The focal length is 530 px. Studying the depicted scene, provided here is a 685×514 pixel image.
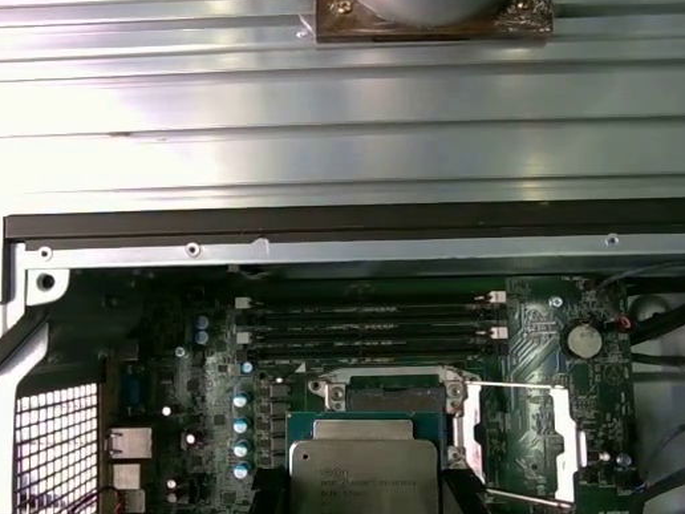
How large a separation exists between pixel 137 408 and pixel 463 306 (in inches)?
8.04

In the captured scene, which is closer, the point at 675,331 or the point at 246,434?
the point at 246,434

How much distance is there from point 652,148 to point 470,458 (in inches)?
9.06

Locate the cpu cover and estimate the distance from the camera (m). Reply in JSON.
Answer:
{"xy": [525, 440], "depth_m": 0.308}

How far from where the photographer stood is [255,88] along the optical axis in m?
0.353

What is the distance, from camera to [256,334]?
0.314 m

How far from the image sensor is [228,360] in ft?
1.029

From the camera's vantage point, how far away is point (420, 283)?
320 mm

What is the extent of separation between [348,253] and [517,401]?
0.633 ft

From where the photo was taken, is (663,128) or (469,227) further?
(663,128)

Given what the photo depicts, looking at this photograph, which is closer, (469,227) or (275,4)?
(469,227)

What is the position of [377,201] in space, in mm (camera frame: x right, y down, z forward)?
(22, -36, 341)

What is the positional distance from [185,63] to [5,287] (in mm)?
232

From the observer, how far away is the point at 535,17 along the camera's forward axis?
0.351 metres

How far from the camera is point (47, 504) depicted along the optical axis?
0.222 m

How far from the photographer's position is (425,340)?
314mm

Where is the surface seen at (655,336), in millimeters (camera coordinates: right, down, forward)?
(195, 50, 327)

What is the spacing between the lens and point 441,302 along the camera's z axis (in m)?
0.318
